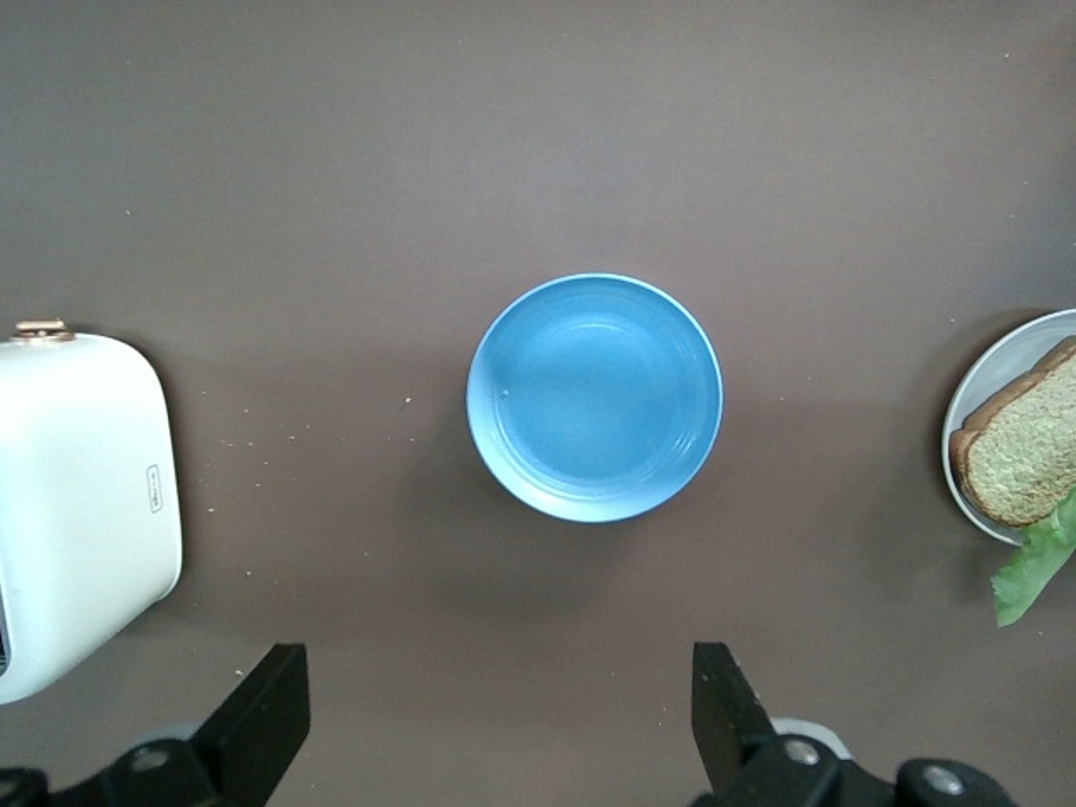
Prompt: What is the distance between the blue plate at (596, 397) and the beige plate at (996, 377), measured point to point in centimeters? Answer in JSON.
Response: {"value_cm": 32.1}

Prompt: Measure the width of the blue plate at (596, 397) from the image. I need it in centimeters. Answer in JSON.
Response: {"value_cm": 19.8}

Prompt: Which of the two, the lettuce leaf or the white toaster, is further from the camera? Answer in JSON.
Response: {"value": "lettuce leaf"}

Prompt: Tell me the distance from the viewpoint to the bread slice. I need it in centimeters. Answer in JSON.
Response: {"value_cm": 51.3}

